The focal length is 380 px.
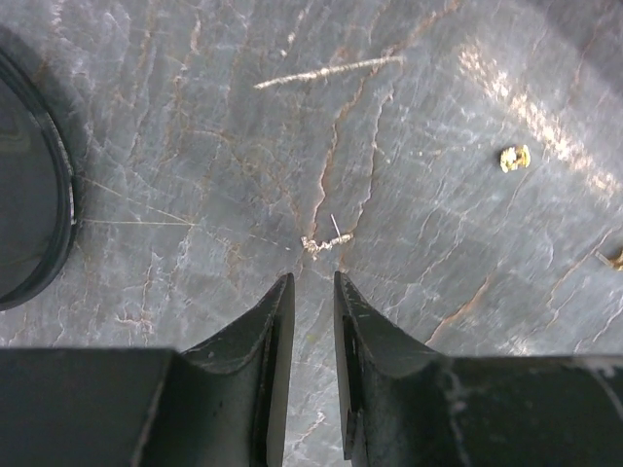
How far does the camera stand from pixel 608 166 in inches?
6.84

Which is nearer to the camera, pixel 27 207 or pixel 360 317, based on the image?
pixel 360 317

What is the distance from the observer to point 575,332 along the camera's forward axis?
19.9cm

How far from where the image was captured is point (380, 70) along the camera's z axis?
6.67 inches

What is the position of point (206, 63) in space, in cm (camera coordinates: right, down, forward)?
(-5.1, -7.9, 17.4)

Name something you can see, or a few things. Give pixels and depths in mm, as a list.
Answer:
- thin pale bar (331, 70): 171 mm
- pin (332, 240): 195 mm
- black round dish (24, 195): 192 mm

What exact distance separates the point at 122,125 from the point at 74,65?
1.32 inches

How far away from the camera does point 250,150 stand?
18.5 centimetres

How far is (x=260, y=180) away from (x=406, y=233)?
7.7 centimetres

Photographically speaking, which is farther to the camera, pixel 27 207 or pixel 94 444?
pixel 27 207

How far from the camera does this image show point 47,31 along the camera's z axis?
0.175 meters

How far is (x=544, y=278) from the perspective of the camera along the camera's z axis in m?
0.192

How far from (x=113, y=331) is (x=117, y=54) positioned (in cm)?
15.0

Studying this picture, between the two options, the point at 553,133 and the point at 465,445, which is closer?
the point at 465,445

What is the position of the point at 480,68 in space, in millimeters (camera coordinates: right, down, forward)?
(72, -73, 166)

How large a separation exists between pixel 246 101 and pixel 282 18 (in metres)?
0.039

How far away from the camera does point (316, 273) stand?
7.92 inches

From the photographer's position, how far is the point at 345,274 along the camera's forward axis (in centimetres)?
20.0
